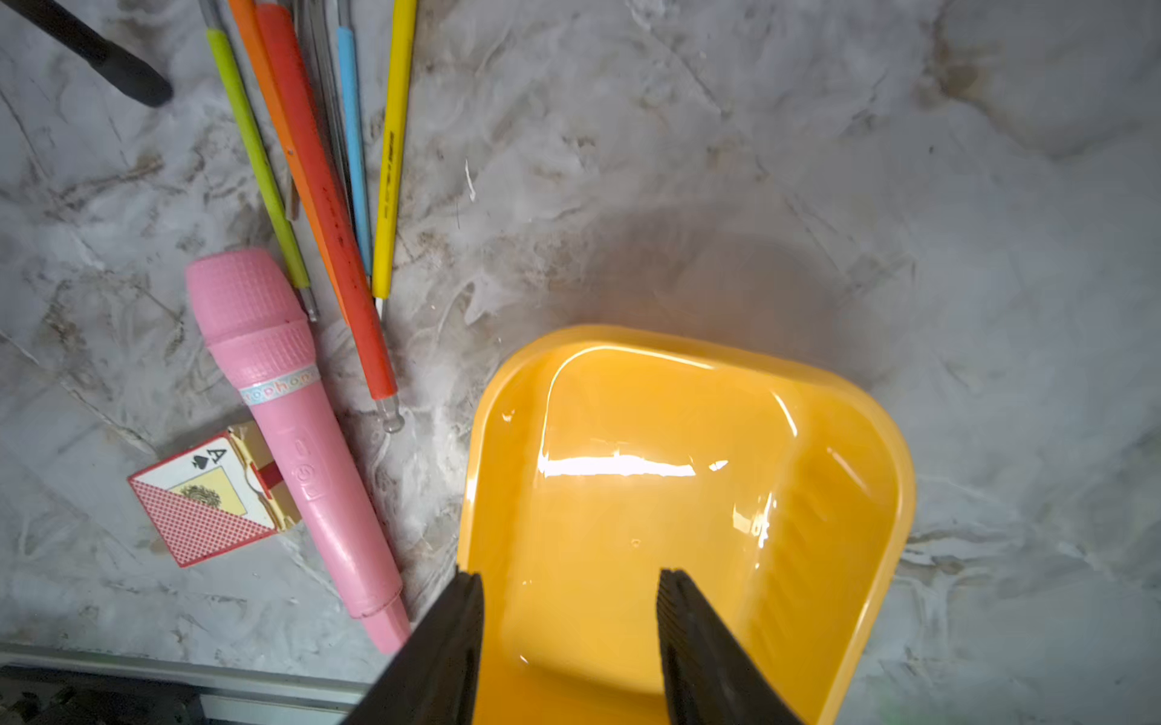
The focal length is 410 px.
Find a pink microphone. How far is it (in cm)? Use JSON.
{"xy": [251, 318], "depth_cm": 19.8}
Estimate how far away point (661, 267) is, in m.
0.202
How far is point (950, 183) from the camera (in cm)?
17.8
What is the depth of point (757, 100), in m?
0.182
